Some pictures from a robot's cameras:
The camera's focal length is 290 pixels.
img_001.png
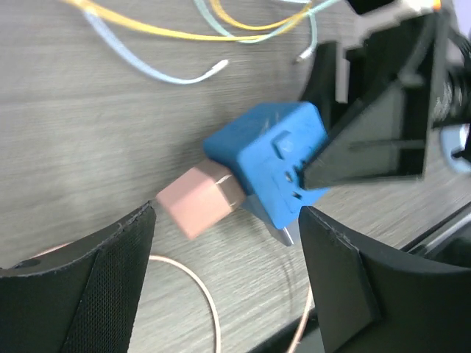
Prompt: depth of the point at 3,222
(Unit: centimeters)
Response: 16.9

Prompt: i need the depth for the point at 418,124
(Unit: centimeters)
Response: 17.7

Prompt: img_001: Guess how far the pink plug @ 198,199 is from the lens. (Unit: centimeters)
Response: 16.3

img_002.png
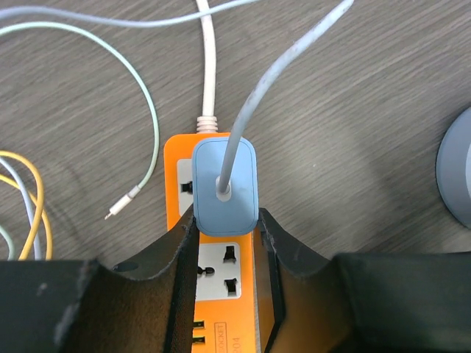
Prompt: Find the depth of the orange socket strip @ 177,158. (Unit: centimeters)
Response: 16.3

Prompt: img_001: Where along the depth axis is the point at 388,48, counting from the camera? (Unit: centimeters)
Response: 17.7

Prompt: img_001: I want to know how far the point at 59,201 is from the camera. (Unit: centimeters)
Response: 18.5

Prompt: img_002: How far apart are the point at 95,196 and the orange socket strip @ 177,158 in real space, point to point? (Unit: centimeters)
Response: 7.2

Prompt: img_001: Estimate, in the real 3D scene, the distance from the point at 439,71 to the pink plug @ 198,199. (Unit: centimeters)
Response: 15.8

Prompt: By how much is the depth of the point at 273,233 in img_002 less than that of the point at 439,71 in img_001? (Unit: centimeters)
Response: 6.1

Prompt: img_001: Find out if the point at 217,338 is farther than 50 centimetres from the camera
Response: no

